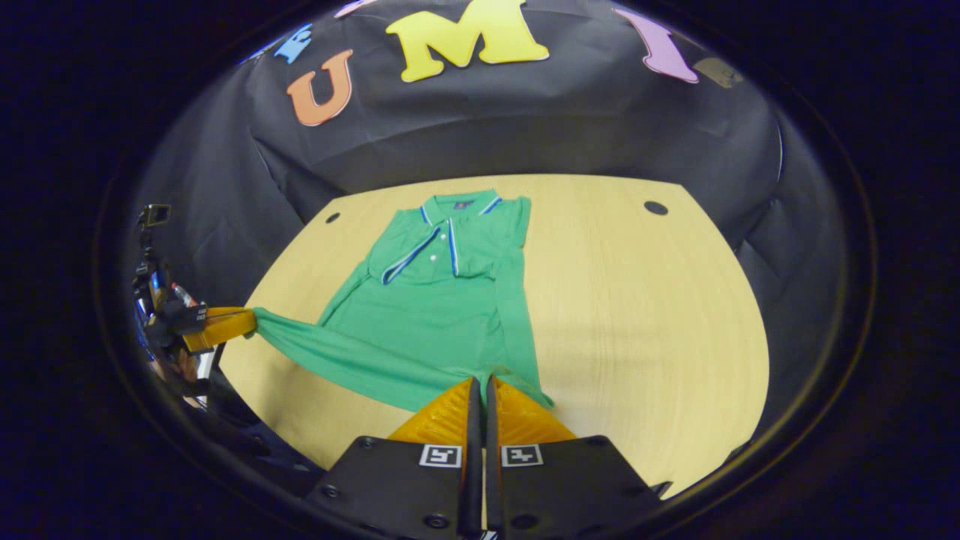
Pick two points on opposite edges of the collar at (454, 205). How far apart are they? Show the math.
Real size ≈ 17.5 cm
Edge pixels: (420, 213), (499, 196)
Size in pixels = √((499 − 420)² + (213 − 196)²) = 81 px
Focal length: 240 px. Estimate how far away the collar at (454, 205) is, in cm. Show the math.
Depth = focal length × real size / size in pixels = 240 × 17.5 / 81 = 51.9 cm
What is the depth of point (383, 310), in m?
0.335
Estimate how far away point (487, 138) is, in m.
0.494
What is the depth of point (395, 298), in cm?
34.6
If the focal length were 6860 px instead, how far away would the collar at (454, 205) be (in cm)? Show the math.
Depth = focal length × real size / size in pixels = 6860 × 17.5 / 81 = 1482.1 cm
